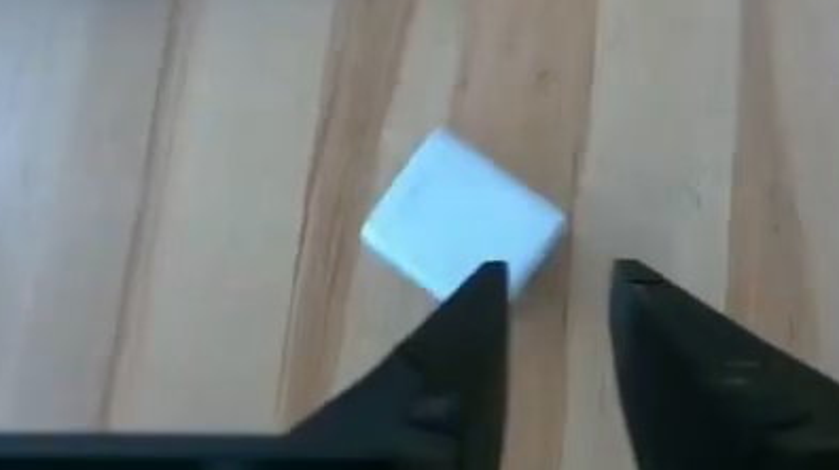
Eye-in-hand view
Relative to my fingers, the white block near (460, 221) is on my left.
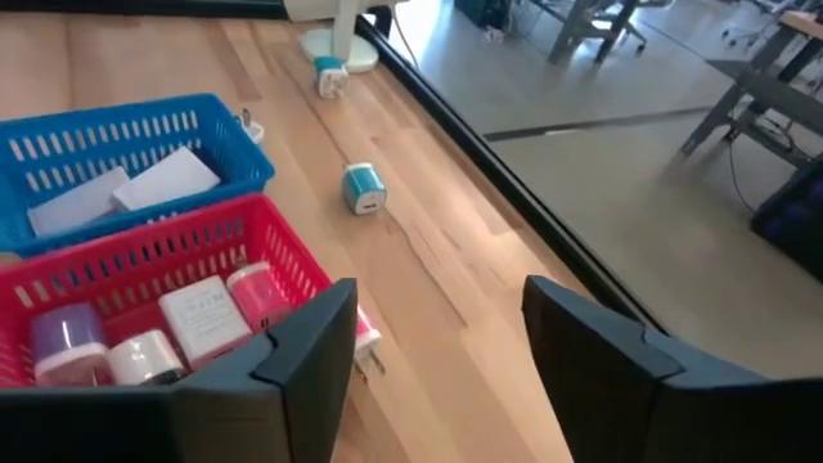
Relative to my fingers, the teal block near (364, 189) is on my left.
